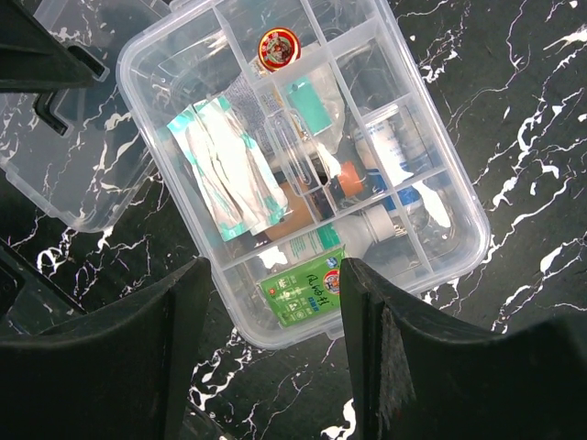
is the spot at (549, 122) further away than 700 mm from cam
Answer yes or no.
No.
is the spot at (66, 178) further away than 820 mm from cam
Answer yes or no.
No.
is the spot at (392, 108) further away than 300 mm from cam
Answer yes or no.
No.
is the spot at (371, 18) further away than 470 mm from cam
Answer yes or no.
No.
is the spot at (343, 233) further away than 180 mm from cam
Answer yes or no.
Yes.
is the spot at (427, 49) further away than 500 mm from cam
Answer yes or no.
No.
